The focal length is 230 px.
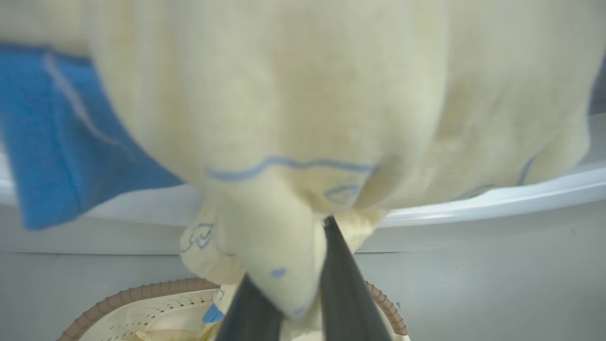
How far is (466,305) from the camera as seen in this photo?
41.0 centimetres

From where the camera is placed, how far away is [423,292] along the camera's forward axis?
0.399m

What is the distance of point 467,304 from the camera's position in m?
0.411

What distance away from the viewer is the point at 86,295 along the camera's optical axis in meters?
0.262

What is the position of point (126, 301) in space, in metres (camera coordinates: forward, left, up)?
(0.169, 0.137, -0.106)

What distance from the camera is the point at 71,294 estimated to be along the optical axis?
258mm

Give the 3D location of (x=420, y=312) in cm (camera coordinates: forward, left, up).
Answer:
(38.1, -19.6, -25.2)

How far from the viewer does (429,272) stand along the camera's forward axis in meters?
0.420

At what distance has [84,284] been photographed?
0.265 metres

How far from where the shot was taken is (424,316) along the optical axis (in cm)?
38.1

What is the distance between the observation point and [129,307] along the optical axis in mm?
171

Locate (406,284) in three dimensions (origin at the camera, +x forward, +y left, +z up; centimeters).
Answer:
(39.5, -17.7, -21.0)
